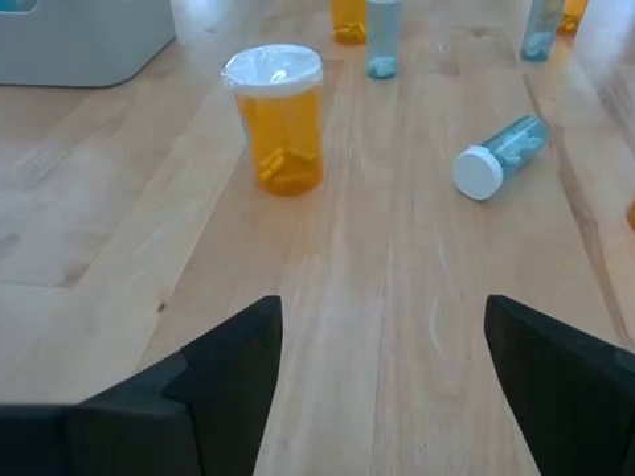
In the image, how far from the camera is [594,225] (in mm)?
203

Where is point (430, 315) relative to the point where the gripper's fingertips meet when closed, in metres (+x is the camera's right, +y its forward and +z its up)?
(0.029, 0.067, -0.012)

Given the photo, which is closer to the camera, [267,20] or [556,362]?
[556,362]

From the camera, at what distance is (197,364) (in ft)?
0.23

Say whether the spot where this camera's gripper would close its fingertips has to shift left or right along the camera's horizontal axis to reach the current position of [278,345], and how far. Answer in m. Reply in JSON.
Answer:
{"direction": "left", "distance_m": 0.027}

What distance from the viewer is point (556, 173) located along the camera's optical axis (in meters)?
0.23

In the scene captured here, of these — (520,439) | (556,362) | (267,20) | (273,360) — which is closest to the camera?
(556,362)

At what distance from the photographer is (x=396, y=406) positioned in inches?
5.90

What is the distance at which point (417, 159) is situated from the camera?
0.25 m

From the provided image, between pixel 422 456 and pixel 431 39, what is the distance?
35.2 cm

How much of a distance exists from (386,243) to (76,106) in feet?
0.86

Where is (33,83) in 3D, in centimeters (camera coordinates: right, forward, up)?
(-22.3, 35.3, 12.1)

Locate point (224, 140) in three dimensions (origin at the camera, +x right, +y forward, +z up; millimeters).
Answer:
(-59, 281, 62)

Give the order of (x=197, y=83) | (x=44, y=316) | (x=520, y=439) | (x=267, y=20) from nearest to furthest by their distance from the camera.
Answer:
1. (x=520, y=439)
2. (x=44, y=316)
3. (x=197, y=83)
4. (x=267, y=20)

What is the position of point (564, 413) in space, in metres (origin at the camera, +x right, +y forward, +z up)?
(0.043, 0.072, -0.031)

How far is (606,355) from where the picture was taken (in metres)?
0.07

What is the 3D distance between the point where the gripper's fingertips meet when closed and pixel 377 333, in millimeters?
66

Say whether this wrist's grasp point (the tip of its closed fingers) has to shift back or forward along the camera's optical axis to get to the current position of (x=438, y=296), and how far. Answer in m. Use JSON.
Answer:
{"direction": "forward", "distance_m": 0.073}

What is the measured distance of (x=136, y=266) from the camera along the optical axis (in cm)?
20.8

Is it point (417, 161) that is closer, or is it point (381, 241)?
point (381, 241)

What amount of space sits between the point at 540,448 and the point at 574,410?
1.6cm

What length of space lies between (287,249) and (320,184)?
0.167ft

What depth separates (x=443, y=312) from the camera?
0.17 meters

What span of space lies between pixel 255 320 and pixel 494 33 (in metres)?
0.39

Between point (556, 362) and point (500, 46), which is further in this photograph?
point (500, 46)

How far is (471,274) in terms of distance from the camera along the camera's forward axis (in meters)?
0.19

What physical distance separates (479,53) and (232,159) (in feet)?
0.76
